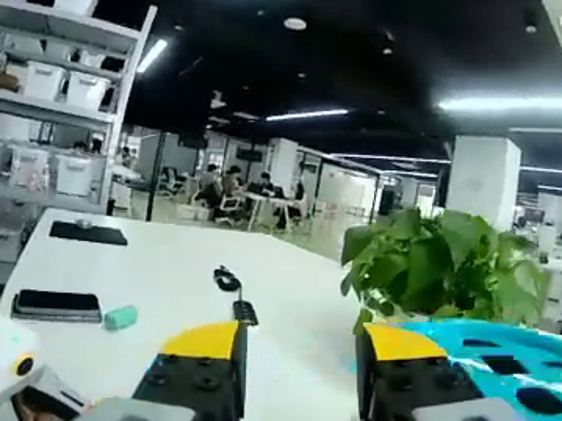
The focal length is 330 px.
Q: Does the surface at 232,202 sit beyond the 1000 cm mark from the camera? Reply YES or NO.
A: NO
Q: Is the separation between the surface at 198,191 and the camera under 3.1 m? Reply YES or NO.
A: NO
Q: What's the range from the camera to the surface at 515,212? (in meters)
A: 4.931 m
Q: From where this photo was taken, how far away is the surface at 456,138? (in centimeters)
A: 532.1 cm
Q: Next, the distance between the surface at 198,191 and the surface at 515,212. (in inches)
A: 243.7 in
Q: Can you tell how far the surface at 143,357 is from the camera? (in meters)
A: 0.420 m
